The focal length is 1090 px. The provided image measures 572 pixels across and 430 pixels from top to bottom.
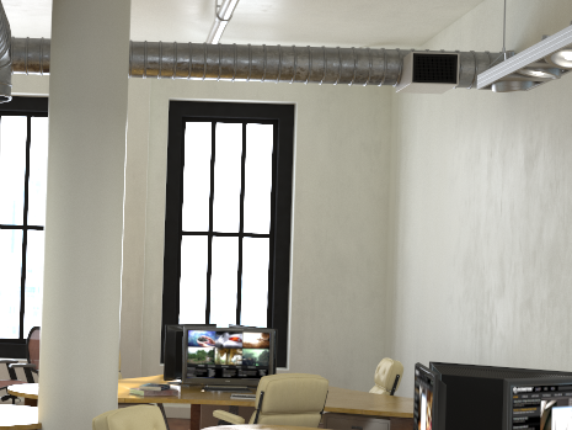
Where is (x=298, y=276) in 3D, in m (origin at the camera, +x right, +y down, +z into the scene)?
(0.13, 0.76, 13.74)

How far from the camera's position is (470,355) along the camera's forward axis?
1082cm

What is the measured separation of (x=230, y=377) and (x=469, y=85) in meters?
3.28

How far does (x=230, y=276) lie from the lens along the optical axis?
21.7 metres

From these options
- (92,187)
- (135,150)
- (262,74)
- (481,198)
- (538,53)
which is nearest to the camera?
(538,53)

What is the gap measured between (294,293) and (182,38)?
11.4 feet

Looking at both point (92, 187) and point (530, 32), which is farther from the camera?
point (530, 32)

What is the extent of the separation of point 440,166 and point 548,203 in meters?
2.82

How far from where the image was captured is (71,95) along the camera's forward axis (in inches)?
270

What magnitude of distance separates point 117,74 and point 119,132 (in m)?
0.37

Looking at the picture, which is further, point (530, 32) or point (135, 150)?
point (135, 150)

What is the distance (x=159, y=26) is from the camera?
39.0 ft

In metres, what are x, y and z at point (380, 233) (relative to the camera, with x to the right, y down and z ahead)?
(1.13, 0.23, 13.95)

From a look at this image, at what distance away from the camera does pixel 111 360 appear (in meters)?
6.88

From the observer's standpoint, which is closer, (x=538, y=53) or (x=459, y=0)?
(x=538, y=53)

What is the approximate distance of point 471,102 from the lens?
36.6ft

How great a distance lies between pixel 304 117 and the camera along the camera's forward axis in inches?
546

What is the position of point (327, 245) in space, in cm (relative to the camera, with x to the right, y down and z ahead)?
(49, 38, 1383)

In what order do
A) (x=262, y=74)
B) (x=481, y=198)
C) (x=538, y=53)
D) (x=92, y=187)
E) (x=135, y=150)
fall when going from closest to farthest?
(x=538, y=53)
(x=92, y=187)
(x=262, y=74)
(x=481, y=198)
(x=135, y=150)

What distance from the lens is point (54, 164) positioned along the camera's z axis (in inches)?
271

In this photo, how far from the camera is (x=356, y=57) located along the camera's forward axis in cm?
976

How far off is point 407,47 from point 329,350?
12.3 feet

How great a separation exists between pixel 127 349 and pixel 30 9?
432 cm
